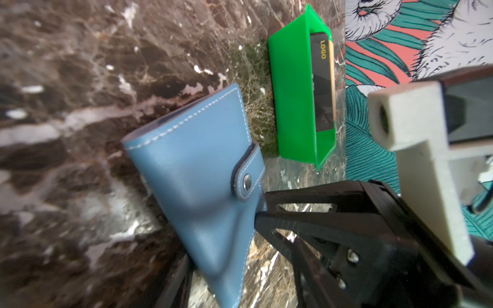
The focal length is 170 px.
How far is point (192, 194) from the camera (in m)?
0.074
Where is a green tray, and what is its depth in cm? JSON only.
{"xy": [291, 93], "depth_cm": 15.9}
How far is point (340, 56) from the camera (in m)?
0.462
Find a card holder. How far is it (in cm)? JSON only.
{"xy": [192, 160], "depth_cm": 7.4}
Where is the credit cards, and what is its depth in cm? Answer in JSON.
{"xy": [321, 80], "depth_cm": 17.1}
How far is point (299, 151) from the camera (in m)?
0.165
